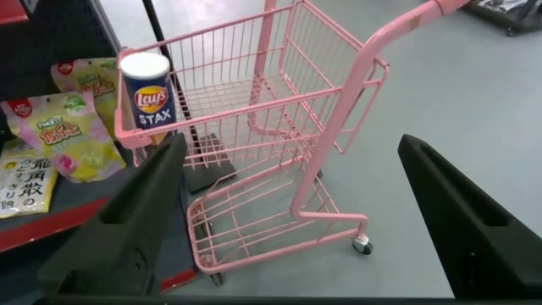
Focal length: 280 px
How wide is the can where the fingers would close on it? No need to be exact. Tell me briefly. I'd say 6 centimetres.
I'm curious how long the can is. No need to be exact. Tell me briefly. Looks like 12 centimetres.
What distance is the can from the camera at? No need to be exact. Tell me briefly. 41 centimetres or so.
